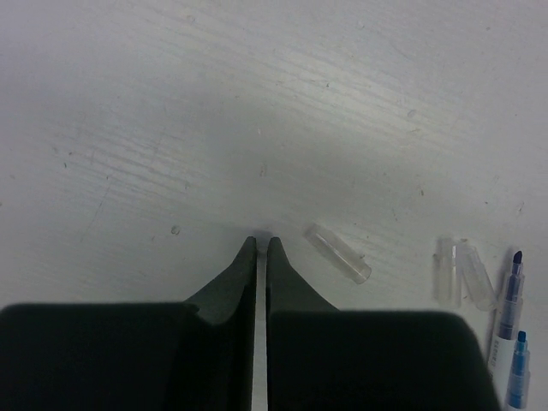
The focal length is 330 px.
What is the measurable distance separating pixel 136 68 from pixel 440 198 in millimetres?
140

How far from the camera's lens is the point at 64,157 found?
0.135m

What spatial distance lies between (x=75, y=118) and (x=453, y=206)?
16.6 cm

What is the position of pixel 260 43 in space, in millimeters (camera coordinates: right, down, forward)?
(-7, -64, 130)

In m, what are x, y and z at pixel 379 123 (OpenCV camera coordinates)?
(0.042, -0.036, 0.141)

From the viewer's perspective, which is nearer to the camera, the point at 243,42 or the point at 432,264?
the point at 243,42

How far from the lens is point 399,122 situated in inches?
5.56

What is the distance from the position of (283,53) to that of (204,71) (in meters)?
0.032

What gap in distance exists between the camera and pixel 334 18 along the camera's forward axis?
0.424 ft

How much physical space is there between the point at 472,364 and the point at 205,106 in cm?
12.7

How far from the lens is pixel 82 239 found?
0.475 ft

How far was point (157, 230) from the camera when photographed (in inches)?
5.74

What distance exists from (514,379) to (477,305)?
0.167 feet

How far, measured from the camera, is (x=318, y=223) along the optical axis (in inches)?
5.90

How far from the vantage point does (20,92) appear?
128 mm

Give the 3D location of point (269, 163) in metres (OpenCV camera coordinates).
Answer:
(-0.004, -0.019, 0.142)

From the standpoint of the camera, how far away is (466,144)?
0.145 m

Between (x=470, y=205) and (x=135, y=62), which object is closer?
(x=135, y=62)

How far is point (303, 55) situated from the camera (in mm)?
132

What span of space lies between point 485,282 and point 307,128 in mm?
117

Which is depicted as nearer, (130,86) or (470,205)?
(130,86)
